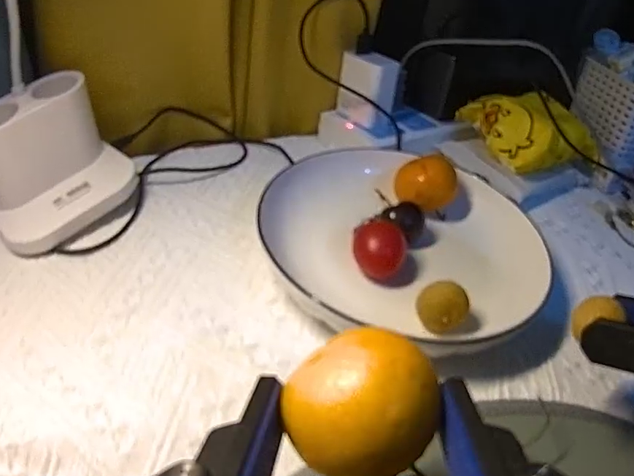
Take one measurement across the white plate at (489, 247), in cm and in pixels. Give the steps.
Actual size ≈ 17.1 cm
Edge pixels: (257, 211), (550, 289)
Size in pixels = √((550 - 257)² + (289 - 211)²) = 303 px
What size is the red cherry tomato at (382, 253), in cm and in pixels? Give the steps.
Actual size ≈ 3.2 cm
Edge pixels: (366, 222), (393, 275)
Size in pixels = √((393 - 366)² + (275 - 222)²) = 59 px
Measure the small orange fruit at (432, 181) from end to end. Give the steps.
Actual size ≈ 4.3 cm
Edge pixels: (395, 194), (456, 174)
Size in pixels = √((456 - 395)² + (194 - 174)²) = 64 px
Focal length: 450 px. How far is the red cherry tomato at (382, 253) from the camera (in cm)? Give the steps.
Depth = focal length · actual size / size in pixels = 450 · 3.2 / 59 = 24.4 cm
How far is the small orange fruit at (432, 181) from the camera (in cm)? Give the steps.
Depth = focal length · actual size / size in pixels = 450 · 4.3 / 64 = 30.2 cm
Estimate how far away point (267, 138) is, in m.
0.372
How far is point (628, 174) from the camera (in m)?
0.404
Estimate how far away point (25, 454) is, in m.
0.139
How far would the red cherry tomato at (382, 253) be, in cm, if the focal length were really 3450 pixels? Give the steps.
Depth = focal length · actual size / size in pixels = 3450 · 3.2 / 59 = 187.1 cm
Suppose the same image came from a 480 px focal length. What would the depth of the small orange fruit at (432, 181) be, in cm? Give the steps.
Depth = focal length · actual size / size in pixels = 480 · 4.3 / 64 = 32.2 cm
